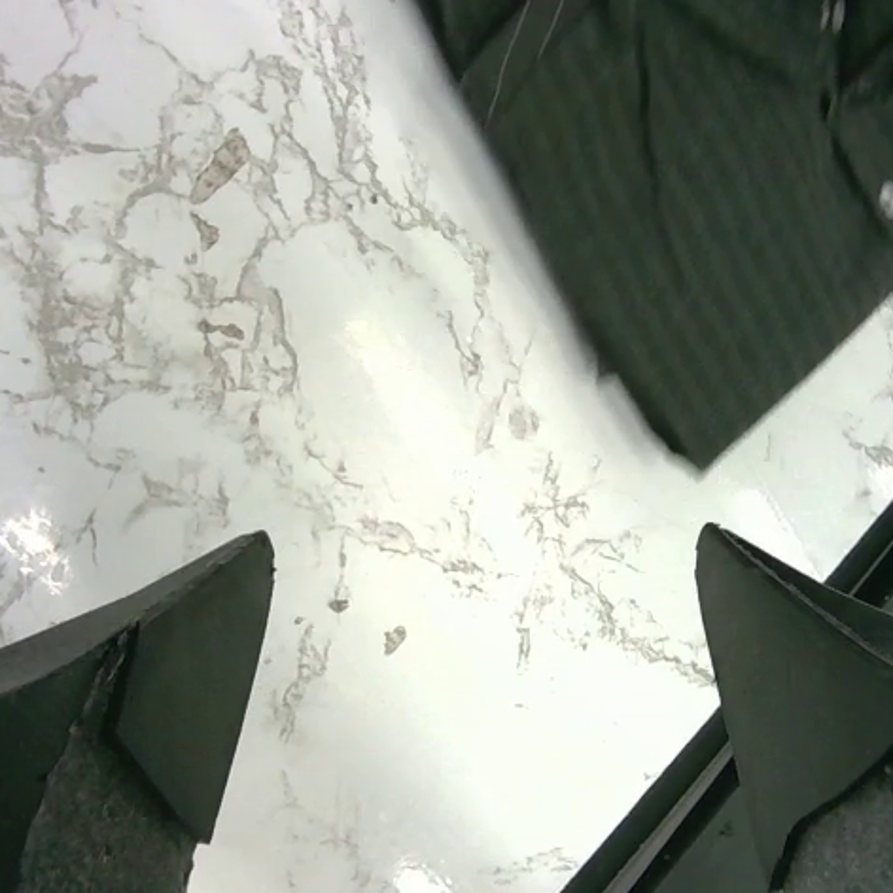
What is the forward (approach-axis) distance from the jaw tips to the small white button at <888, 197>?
approx. 20.8 centimetres
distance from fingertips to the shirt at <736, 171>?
approx. 20.9 centimetres
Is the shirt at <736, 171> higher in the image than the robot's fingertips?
yes
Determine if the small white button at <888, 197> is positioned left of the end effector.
no
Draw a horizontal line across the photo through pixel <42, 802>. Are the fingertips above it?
yes
